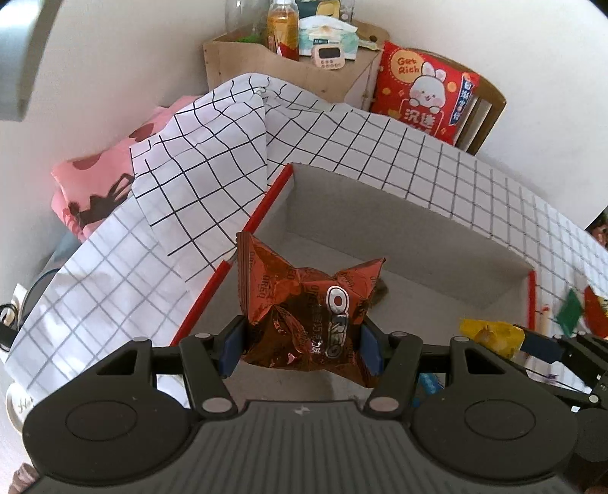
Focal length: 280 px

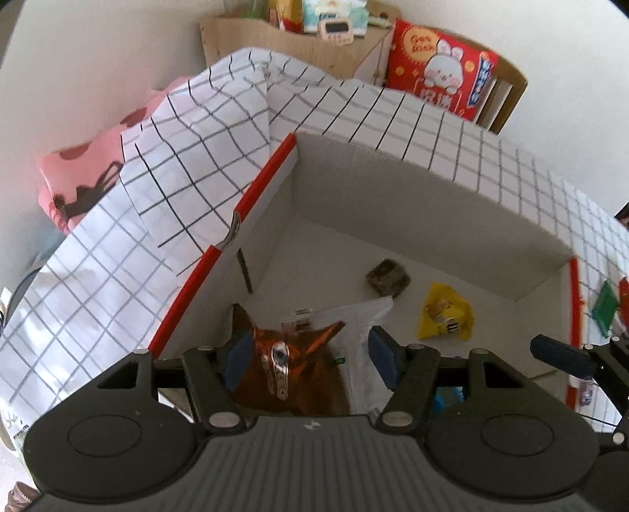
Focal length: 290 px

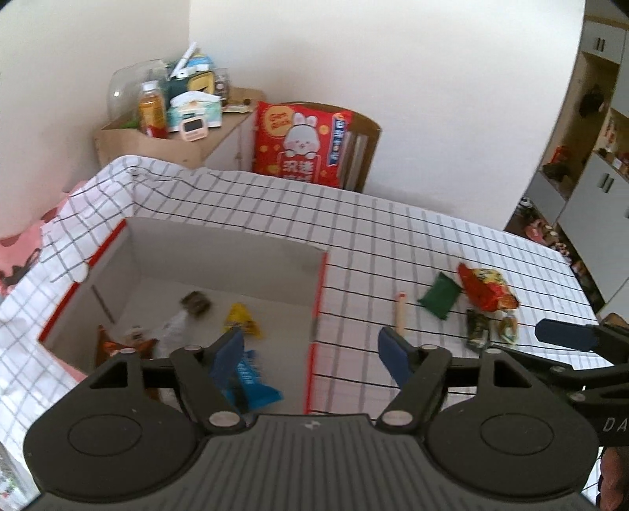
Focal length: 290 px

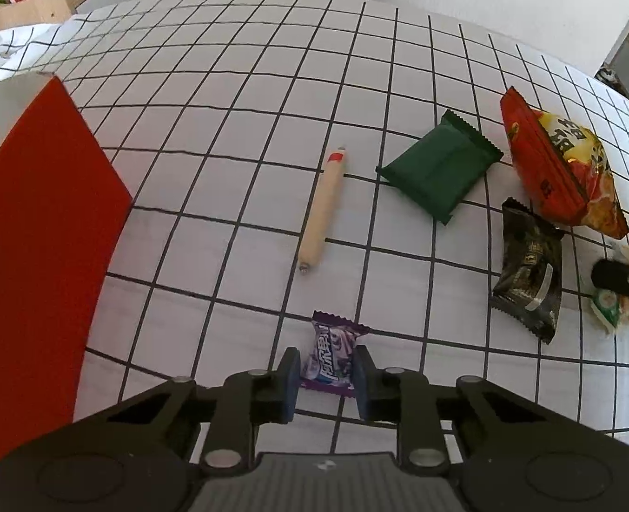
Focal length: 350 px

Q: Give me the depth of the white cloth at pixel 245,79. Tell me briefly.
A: The depth of the white cloth at pixel 245,79 is 0.25m.
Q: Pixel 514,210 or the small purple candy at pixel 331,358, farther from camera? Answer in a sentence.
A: For pixel 514,210 versus the small purple candy at pixel 331,358, the deeper object is pixel 514,210.
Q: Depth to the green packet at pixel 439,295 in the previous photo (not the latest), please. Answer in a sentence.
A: Seen from the camera, the green packet at pixel 439,295 in the previous photo (not the latest) lies at a depth of 0.43m.
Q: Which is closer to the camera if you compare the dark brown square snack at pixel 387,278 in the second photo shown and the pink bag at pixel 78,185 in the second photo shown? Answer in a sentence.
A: Between the dark brown square snack at pixel 387,278 in the second photo shown and the pink bag at pixel 78,185 in the second photo shown, the one closer to the camera is the dark brown square snack.
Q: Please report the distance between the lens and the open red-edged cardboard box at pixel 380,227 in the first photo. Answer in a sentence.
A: The range from the camera to the open red-edged cardboard box at pixel 380,227 in the first photo is 0.28m.
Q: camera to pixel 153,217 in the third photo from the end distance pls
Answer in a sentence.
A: The distance between the lens and pixel 153,217 in the third photo from the end is 0.29m.
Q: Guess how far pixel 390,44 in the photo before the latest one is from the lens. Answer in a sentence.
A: From the look of it, pixel 390,44 in the photo before the latest one is 0.83m from the camera.
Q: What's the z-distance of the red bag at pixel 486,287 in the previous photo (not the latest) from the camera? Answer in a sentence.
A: Seen from the camera, the red bag at pixel 486,287 in the previous photo (not the latest) lies at a depth of 0.39m.
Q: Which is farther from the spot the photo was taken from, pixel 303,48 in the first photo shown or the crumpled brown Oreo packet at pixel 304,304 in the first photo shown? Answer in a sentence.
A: In terms of distance to the camera, between pixel 303,48 in the first photo shown and the crumpled brown Oreo packet at pixel 304,304 in the first photo shown the larger belongs to pixel 303,48 in the first photo shown.
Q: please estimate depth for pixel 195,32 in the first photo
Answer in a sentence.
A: From the look of it, pixel 195,32 in the first photo is 0.45m from the camera.
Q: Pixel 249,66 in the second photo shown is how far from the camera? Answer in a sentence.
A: The camera is separated from pixel 249,66 in the second photo shown by 0.39m.
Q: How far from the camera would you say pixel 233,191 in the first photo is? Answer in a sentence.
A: The z-distance from the camera to pixel 233,191 in the first photo is 0.37m.
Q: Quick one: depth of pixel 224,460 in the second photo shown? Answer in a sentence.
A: In camera coordinates, pixel 224,460 in the second photo shown has a depth of 0.05m.
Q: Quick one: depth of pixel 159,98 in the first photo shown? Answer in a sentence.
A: Pixel 159,98 in the first photo shown is at a depth of 0.47m.
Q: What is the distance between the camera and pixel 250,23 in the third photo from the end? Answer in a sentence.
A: The depth at pixel 250,23 in the third photo from the end is 0.41m.
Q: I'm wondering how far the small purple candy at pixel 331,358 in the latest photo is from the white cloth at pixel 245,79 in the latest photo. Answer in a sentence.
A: From the white cloth at pixel 245,79 in the latest photo to the small purple candy at pixel 331,358 in the latest photo it is 0.22m.
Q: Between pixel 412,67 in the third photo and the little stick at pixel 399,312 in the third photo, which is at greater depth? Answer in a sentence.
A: Checking pixel 412,67 in the third photo against the little stick at pixel 399,312 in the third photo, the farther from the camera turns out to be pixel 412,67 in the third photo.
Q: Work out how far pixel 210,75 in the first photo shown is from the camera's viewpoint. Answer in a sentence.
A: Pixel 210,75 in the first photo shown lies at roughly 0.54m from the camera.
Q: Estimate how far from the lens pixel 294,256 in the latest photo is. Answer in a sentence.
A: Pixel 294,256 in the latest photo has a depth from the camera of 0.19m.
